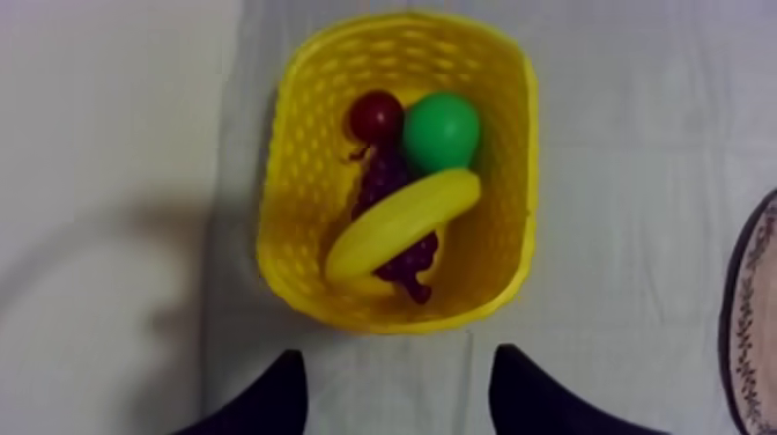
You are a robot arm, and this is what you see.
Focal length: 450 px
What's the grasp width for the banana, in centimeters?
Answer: About 3.8 centimeters
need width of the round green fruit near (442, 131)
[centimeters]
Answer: About 6.1 centimeters
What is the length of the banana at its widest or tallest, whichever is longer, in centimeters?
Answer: About 13.2 centimeters
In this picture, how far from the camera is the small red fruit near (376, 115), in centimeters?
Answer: About 35.0 centimeters
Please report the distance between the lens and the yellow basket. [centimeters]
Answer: About 29.4 centimeters
